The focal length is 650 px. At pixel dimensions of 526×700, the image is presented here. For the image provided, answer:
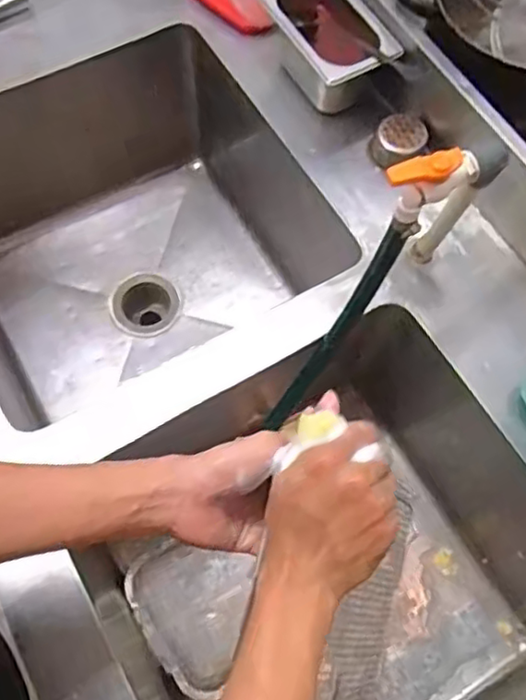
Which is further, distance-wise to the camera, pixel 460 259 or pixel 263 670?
pixel 460 259

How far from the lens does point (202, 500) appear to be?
475 mm

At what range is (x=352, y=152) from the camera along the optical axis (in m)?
0.86

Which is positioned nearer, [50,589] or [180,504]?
[180,504]

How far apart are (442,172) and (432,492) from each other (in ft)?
2.10

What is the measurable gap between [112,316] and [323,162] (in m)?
0.44

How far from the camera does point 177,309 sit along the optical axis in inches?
43.08

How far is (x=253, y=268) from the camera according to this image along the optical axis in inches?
43.94

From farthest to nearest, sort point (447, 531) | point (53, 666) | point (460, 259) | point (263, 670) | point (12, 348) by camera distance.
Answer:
point (12, 348) > point (447, 531) > point (460, 259) > point (53, 666) > point (263, 670)

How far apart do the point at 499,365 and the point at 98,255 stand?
69.6cm

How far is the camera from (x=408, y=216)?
0.57m

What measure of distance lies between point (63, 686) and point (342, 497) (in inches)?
13.94

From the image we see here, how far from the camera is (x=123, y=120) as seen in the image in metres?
1.02

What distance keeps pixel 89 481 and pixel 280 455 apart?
0.456ft

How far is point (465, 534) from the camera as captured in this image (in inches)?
40.21

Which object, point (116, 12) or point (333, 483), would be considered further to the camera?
point (116, 12)

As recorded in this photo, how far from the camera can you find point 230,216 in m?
1.15

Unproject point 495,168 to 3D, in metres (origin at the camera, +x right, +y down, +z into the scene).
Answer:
(0.207, -0.162, 0.579)

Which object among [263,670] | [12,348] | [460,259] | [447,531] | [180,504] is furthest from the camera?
[12,348]

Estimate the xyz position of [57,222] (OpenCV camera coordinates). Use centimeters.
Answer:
(-36.0, -22.3, 112.8)

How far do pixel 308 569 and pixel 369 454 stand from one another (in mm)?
89

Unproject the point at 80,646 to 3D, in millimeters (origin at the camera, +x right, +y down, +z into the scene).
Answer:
(-171, 278, 613)

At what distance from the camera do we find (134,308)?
1.10 m
